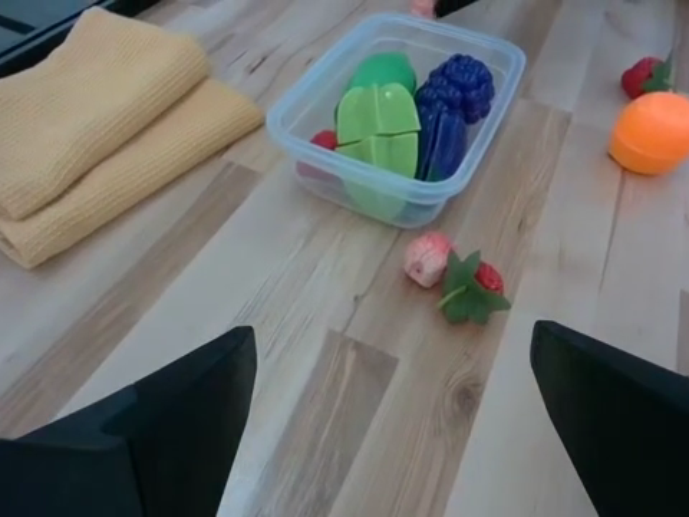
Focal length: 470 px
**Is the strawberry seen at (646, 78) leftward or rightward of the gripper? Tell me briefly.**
Right for the strawberry seen at (646, 78).

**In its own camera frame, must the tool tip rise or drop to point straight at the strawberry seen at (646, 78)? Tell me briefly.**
Up, toward the strawberry seen at (646, 78).

